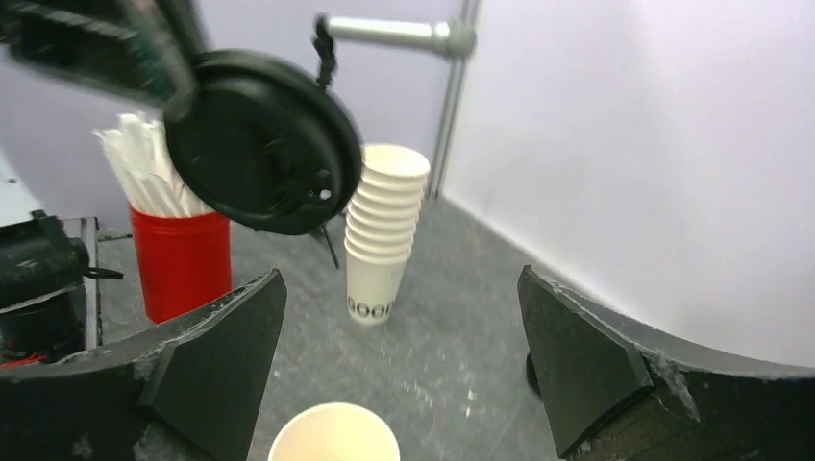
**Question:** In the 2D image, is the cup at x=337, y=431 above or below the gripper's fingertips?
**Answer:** Below.

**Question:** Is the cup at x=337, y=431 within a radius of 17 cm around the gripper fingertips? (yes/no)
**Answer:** No.

